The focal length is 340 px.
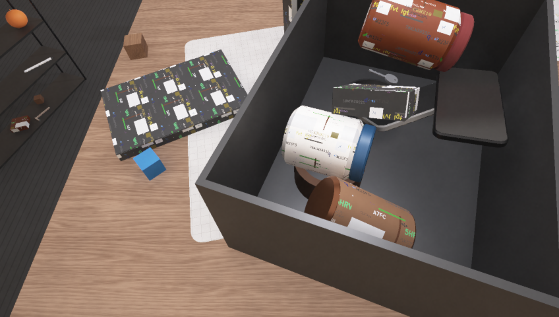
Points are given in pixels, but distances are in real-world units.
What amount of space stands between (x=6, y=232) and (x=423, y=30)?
162.4 cm

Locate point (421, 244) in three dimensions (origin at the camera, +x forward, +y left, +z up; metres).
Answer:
(0.432, -0.181, -0.110)

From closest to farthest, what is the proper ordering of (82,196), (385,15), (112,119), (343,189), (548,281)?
1. (548,281)
2. (343,189)
3. (385,15)
4. (82,196)
5. (112,119)

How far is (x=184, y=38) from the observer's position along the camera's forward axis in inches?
27.52

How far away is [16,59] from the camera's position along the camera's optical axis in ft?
6.341

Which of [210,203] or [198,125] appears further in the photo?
[198,125]

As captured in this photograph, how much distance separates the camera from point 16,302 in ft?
1.392

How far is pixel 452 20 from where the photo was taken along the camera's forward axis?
0.387 m

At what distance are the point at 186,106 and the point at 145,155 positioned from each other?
0.114 meters

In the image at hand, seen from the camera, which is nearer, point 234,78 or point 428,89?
point 428,89

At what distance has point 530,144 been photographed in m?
0.355

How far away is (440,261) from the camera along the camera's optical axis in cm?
25.7

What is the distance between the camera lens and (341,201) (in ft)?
1.148

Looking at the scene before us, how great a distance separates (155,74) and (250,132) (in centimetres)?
32.6

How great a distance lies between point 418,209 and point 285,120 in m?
0.225

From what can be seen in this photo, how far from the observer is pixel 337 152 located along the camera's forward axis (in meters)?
0.381

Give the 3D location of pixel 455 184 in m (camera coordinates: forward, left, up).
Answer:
(0.477, -0.247, -0.037)

